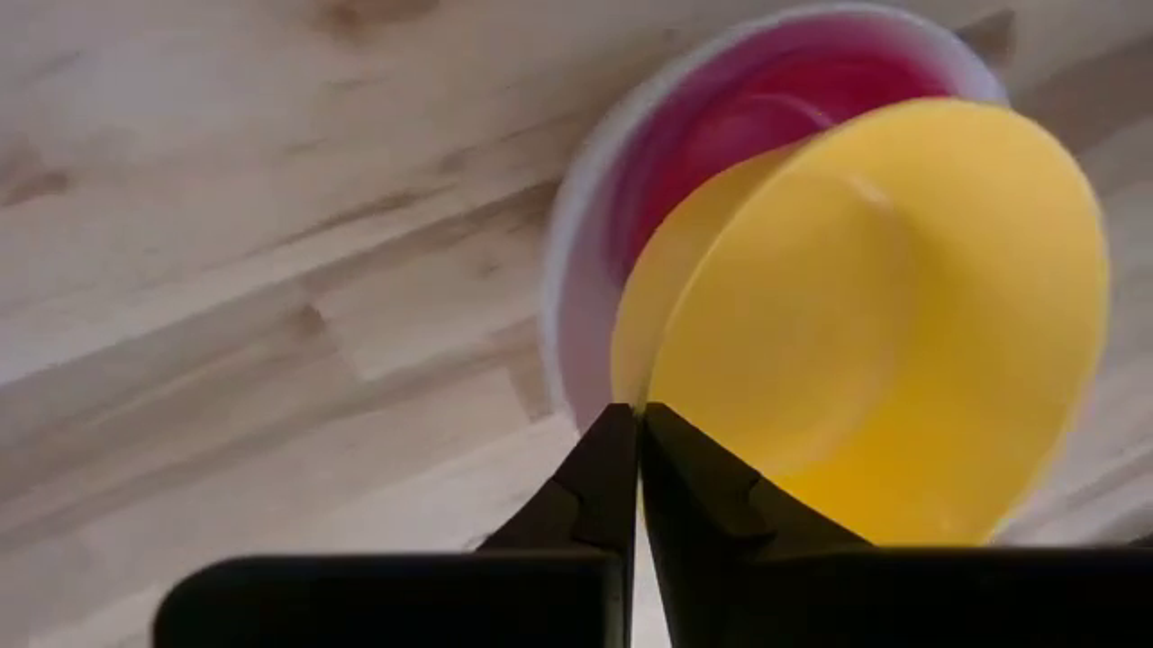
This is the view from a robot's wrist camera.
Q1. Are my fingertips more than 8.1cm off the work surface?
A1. Yes

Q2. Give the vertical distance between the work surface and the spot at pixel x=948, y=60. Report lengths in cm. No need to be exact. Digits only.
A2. 6

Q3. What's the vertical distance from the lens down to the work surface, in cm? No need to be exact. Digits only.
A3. 20

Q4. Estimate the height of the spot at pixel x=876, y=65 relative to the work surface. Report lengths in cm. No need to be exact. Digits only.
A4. 6

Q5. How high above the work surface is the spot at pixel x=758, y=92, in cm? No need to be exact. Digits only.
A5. 5

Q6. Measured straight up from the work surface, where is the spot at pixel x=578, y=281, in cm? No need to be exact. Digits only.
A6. 6

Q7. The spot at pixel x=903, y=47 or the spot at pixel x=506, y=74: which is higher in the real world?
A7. spot at pixel x=903, y=47

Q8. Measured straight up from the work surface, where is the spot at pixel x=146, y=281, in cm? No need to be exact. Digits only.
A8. 0

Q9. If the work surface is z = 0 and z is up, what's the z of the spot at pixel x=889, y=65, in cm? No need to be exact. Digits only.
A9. 6

